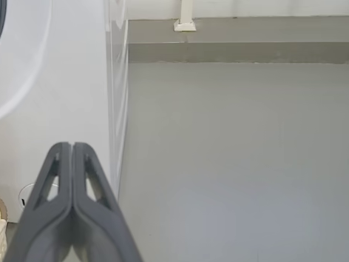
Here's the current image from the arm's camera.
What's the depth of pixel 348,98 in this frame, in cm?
That's 109.8 cm.
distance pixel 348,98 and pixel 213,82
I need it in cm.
Around 33.0 cm, point to point.
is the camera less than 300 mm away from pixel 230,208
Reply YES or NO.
NO
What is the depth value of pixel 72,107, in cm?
Roughly 47.0 cm from the viewpoint.
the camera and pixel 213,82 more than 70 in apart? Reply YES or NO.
NO
